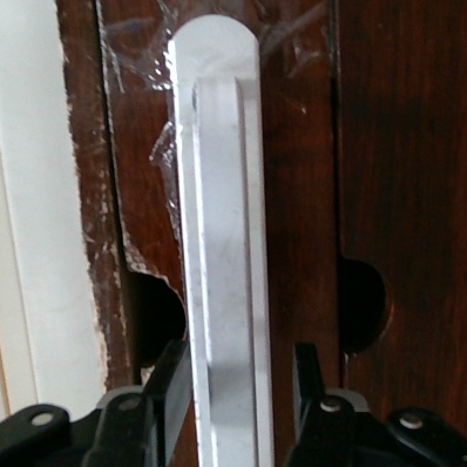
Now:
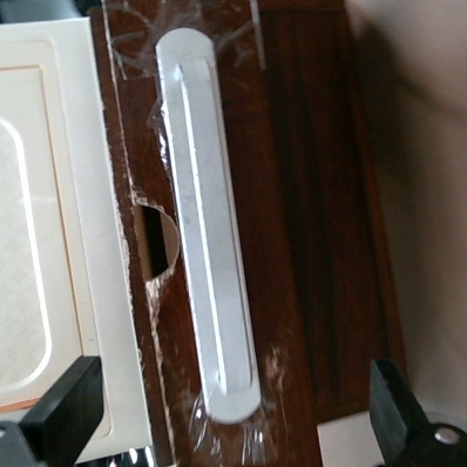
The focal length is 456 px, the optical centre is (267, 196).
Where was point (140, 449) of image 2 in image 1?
out of view
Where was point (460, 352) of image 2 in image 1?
out of view
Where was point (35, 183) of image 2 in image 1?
out of view
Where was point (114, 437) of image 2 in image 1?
out of view
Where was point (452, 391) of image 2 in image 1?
out of view
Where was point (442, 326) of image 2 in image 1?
out of view
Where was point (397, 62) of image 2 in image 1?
out of view
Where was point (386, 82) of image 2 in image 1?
out of view
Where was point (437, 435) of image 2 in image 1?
on the gripper
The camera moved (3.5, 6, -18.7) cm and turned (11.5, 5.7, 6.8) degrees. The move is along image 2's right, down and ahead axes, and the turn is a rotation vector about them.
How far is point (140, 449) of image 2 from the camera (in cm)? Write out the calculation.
Same point in image 1: out of view, so can't triangulate
Depth ~ 34.6 cm
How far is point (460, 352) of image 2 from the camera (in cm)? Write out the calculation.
Same point in image 1: out of view, so can't triangulate
Depth ~ 30.8 cm
